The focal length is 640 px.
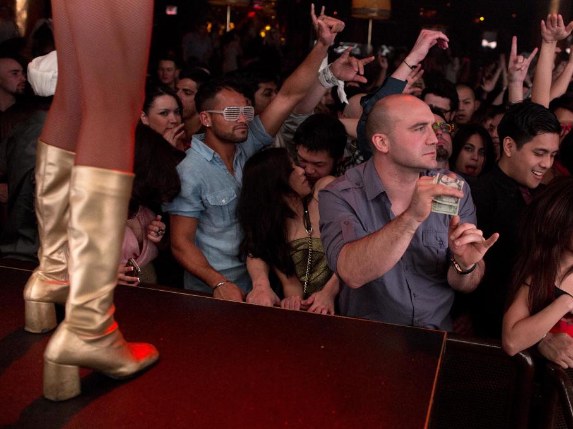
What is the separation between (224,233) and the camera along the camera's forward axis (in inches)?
107

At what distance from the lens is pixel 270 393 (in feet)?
3.74

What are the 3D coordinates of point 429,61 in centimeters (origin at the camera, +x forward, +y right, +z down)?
(968, 218, -233)

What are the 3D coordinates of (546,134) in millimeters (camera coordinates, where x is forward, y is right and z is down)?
(2756, 1124, -346)

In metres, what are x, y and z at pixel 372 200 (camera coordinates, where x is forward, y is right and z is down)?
(2.14, 0.29, -0.05)

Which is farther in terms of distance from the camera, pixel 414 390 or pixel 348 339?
pixel 348 339

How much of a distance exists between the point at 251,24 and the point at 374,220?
32.8ft

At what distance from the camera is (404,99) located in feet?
7.22

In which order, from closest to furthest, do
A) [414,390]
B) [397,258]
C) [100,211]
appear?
[100,211] < [414,390] < [397,258]

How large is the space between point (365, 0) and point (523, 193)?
4212 mm

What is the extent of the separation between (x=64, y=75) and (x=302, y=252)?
4.99 ft

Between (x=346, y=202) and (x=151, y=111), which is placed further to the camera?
(x=151, y=111)

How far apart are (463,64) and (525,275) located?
8.89m

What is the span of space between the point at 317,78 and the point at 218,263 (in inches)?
43.8

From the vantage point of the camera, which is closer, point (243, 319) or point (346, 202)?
point (243, 319)

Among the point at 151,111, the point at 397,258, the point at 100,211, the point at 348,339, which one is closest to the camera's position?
the point at 100,211

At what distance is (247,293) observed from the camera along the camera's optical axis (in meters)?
2.60

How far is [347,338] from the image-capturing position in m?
1.42

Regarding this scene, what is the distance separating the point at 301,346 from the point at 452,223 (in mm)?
646

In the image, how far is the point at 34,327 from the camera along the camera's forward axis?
1304mm

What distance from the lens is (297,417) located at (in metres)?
1.07

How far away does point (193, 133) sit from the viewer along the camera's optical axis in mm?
3948

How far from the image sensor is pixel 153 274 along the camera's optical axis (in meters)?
2.62
